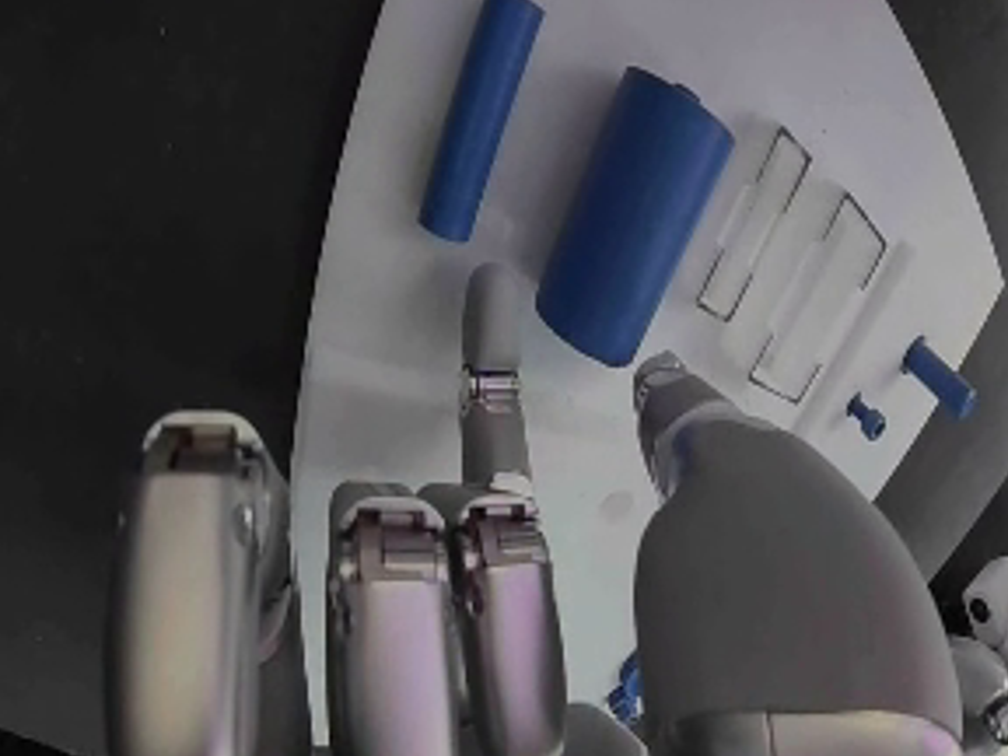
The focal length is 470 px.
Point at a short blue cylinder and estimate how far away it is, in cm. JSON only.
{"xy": [652, 173], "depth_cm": 10.4}
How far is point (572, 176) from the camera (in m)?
0.127
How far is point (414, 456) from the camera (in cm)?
14.1
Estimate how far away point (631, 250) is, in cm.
11.1
